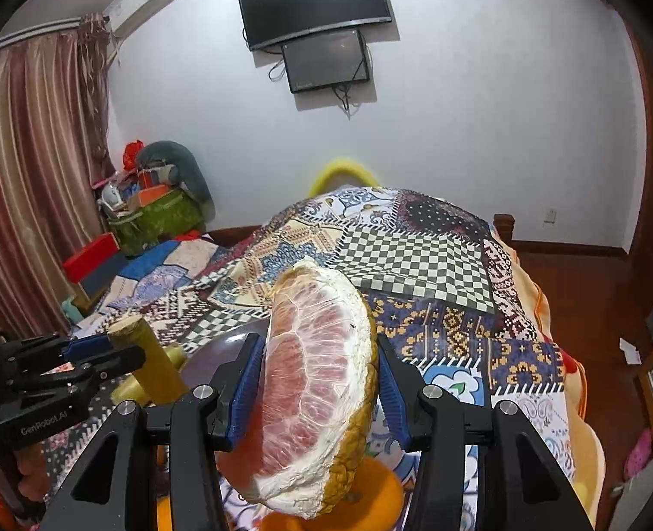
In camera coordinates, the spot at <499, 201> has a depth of 48in.
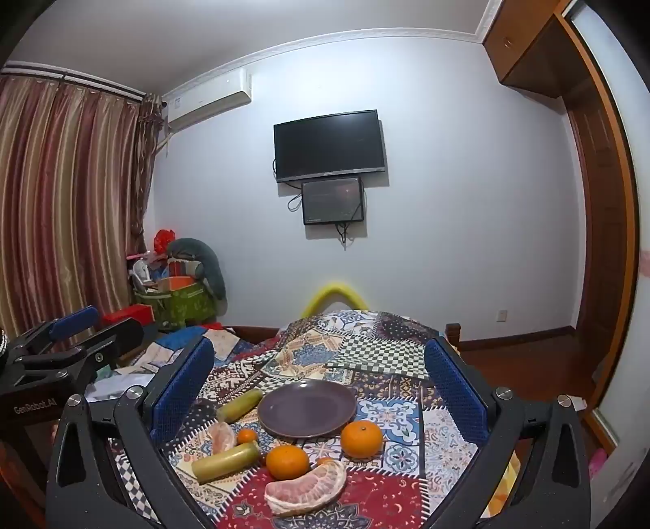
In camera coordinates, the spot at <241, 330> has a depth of 48in.
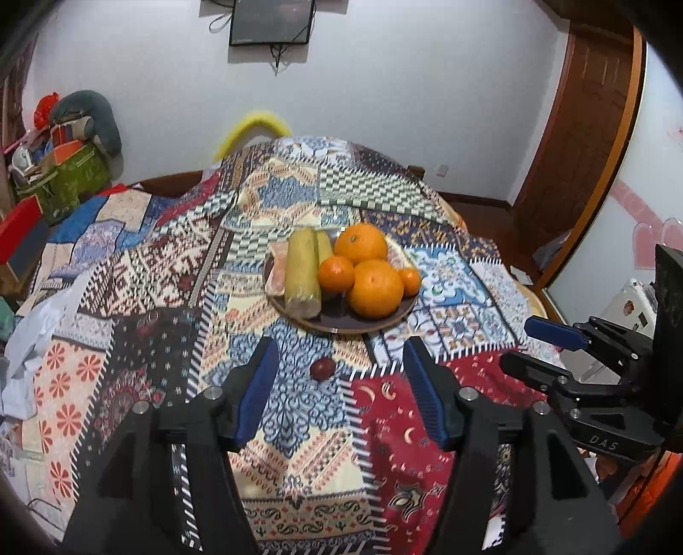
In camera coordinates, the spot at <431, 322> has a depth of 11in.
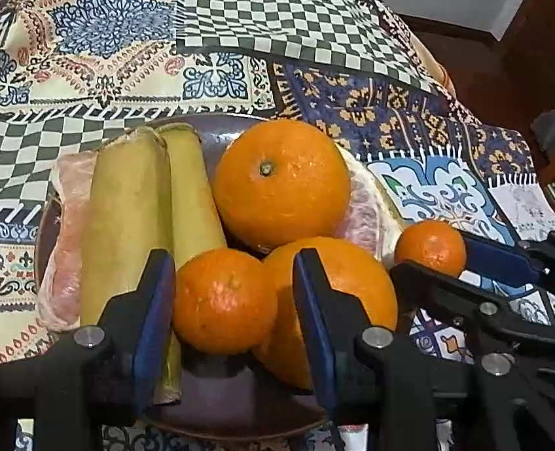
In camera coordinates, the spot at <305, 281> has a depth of 4in.
